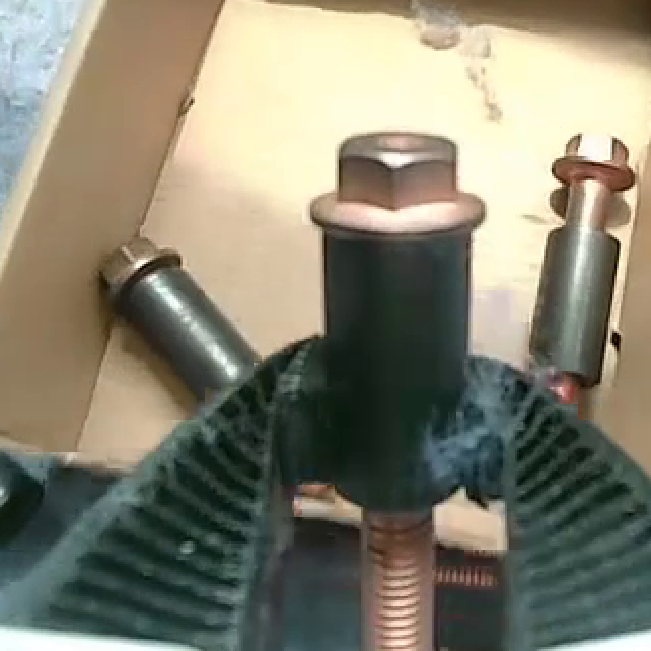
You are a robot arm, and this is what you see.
Question: For someone facing the lens head-on, which arm, right or left, could reach the dark cylindrical metal sleeve @ [579, 268] without crossing their body?
Answer: Left.

Question: Which direction should the dark cylindrical metal sleeve @ [579, 268] be nudged, left or right, to bring it sideways toward the copper bolt @ [398, 558] in the picture?
Answer: Left.

Question: Making a collage where they overlap and the real depth order is kept, which of the copper bolt @ [398, 558] or the dark cylindrical metal sleeve @ [579, 268] goes in front?
Answer: The copper bolt.

